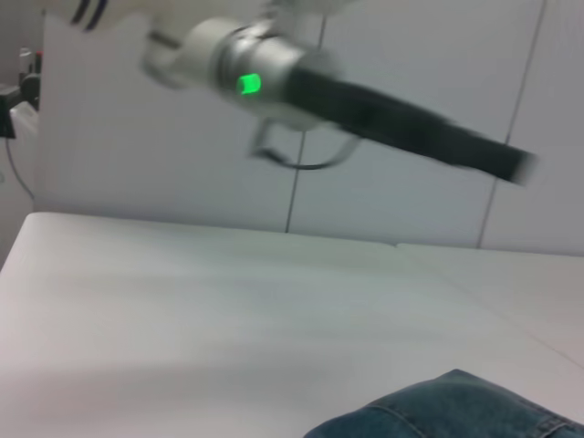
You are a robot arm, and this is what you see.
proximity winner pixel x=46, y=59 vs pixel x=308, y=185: Pixel x=46, y=59.
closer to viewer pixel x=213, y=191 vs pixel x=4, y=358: Pixel x=4, y=358.
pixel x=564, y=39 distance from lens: 976 mm.
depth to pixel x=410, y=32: 876 mm.
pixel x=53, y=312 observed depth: 515 mm.
